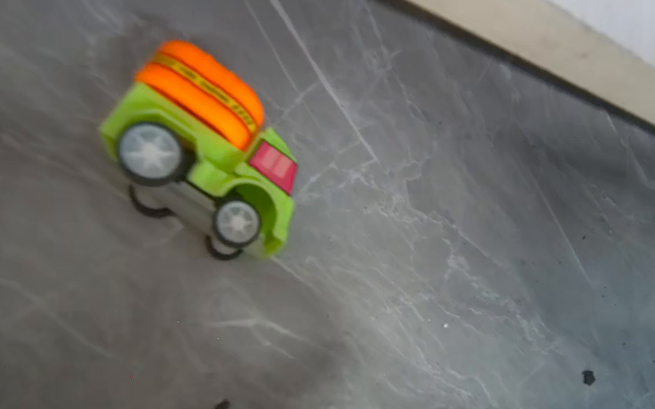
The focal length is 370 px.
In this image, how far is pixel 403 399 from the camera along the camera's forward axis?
4.92 inches

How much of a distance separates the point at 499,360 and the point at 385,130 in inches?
3.92

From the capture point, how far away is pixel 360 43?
0.144m

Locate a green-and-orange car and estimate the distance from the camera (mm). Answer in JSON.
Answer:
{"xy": [197, 152], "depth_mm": 91}

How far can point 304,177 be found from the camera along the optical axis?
0.127 m

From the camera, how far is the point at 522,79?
173 mm

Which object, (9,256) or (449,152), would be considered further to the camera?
(449,152)

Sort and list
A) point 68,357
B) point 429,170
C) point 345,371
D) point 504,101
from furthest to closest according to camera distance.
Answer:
point 504,101, point 429,170, point 345,371, point 68,357

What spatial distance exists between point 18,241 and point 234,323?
5.6 centimetres

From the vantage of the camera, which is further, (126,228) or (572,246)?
(572,246)

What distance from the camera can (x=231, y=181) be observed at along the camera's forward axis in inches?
3.50

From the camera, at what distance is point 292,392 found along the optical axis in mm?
113

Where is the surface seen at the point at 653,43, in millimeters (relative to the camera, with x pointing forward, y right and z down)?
(99, 90, -41)

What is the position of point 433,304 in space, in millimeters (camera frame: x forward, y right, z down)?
(136, 41, 36)

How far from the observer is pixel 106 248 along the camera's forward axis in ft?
0.340

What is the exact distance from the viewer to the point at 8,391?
3.59 inches

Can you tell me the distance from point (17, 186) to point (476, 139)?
0.154 m

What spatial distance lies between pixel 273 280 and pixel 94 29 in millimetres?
82
